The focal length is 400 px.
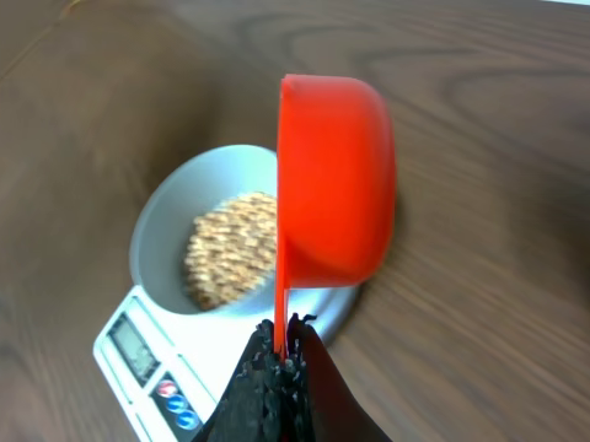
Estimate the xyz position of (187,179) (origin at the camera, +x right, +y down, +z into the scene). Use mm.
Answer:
(-78, -30, 286)

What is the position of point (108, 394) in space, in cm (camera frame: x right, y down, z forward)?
(-15.3, 14.3, 31.8)

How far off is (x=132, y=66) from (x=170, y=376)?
0.473 meters

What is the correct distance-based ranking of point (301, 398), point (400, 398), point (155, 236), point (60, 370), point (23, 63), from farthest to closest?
point (23, 63) > point (60, 370) > point (155, 236) > point (400, 398) > point (301, 398)

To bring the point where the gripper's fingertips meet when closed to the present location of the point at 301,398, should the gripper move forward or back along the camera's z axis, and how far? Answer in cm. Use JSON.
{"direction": "back", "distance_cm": 2.8}

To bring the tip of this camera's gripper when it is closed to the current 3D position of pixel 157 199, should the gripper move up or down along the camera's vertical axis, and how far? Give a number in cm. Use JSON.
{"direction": "up", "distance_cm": 5.0}

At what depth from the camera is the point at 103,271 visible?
1.276ft

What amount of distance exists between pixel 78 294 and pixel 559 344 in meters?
0.398

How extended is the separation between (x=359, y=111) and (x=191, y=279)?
207 mm

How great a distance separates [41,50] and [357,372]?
2.799ft

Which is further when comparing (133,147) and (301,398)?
(133,147)

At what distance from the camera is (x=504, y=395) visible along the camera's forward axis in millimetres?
225

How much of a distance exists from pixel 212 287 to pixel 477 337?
0.167 m

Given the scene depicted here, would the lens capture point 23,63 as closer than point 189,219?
No

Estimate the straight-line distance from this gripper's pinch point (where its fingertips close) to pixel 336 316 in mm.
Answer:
173

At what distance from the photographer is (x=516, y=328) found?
0.238 meters

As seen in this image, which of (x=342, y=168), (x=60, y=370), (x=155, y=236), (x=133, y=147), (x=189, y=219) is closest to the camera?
(x=342, y=168)

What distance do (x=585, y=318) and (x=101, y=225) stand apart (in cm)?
42.5

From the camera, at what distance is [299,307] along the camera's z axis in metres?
0.255

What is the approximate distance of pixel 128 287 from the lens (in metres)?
0.367

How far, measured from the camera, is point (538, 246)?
255 millimetres

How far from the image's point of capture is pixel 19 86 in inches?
28.06

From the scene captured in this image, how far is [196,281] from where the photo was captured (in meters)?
0.274

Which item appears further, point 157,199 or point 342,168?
point 157,199

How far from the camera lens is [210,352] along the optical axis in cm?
27.5

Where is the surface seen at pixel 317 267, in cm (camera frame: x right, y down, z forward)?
(0.5, 1.1, 10.0)

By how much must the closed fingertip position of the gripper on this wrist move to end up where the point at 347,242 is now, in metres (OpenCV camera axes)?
(0.018, -0.029, 0.004)
